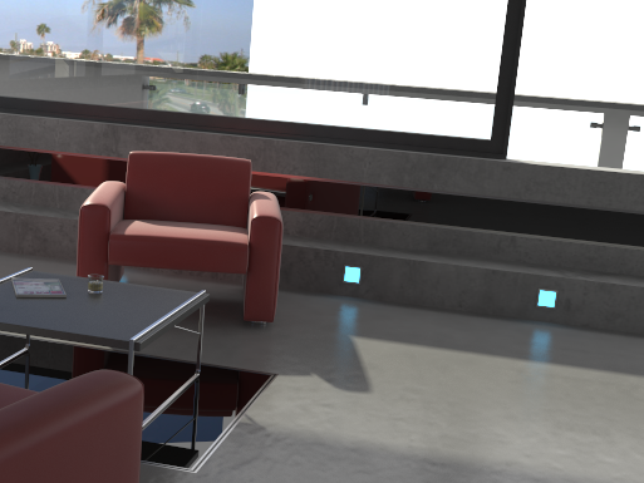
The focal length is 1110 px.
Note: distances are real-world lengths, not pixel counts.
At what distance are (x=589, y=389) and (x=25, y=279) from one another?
2.94 meters

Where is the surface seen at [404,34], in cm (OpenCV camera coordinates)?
(56, -142, 779)

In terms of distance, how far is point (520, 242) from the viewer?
7671mm

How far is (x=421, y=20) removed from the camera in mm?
7750

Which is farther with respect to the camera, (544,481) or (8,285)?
(8,285)

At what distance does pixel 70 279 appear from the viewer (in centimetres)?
545

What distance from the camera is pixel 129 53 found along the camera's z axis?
26.8ft

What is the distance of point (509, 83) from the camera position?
7.66 metres

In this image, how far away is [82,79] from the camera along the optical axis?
8.27 metres

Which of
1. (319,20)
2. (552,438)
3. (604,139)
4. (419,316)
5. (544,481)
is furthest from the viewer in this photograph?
(604,139)

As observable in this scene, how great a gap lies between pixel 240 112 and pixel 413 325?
2.20 metres

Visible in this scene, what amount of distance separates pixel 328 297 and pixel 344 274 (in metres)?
0.21

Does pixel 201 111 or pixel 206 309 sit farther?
pixel 201 111

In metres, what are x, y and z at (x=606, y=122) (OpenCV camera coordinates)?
(2.39, -1.00, 9.72)

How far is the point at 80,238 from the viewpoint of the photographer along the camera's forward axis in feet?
20.8

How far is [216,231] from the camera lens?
260 inches

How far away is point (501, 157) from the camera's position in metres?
7.72

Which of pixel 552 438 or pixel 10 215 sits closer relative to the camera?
pixel 552 438

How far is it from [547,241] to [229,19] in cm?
271

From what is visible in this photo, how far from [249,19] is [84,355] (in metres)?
3.26

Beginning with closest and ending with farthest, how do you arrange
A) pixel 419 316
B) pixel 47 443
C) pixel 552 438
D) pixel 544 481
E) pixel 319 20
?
pixel 47 443
pixel 544 481
pixel 552 438
pixel 419 316
pixel 319 20

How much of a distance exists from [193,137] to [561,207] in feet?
8.49

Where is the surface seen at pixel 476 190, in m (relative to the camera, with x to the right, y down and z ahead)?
(1.03, -0.34, 7.67)
